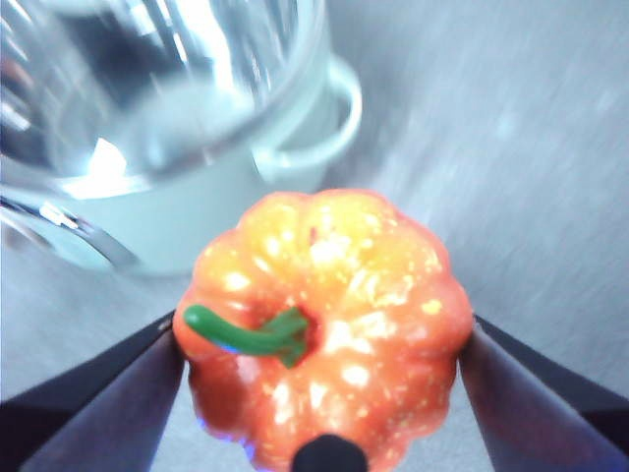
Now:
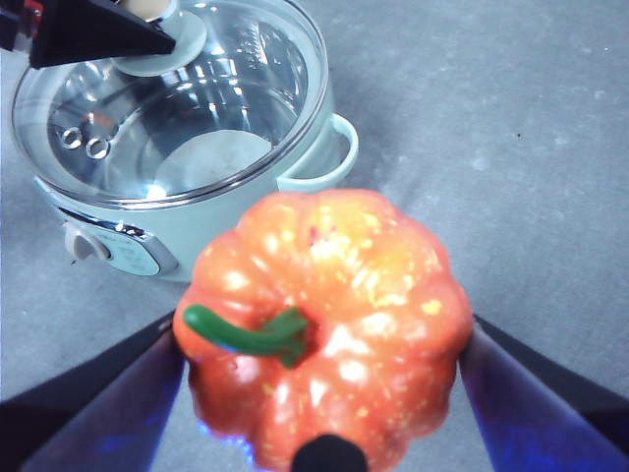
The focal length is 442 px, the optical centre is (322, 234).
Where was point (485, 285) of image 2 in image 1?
[506, 281]
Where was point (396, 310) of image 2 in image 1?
moved
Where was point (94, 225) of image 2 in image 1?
[20, 218]
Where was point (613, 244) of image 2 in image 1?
out of view
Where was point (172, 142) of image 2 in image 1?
[135, 96]
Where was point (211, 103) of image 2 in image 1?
[180, 48]
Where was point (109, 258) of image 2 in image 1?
[52, 248]
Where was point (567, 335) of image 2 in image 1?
[600, 345]
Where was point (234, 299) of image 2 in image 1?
moved
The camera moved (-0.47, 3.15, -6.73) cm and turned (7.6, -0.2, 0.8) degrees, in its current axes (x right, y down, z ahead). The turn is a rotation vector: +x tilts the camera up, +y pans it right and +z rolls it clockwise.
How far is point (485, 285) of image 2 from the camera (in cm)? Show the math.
Same point in image 1: (506, 281)
Lens distortion: small
With the camera's turn undone = (506, 281) rotated by (-7.6, 0.2, -0.8) degrees = (513, 339)
Parallax in y = 339 - 285 = 54 px
Pixels from centre = 339 - 234 = 105 px
Depth = (focal length * move down - pixels from centre * move ahead) / parallax = (442 * 3.15 - 105 * (-6.73)) / 54 = (1392.3 - (-706.65)) / 54 = 2098.95 / 54 = 38.9 cm
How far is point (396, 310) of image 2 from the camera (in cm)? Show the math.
Same point in image 1: it moved, so can't triangulate
Estimated depth: about 9.4 cm
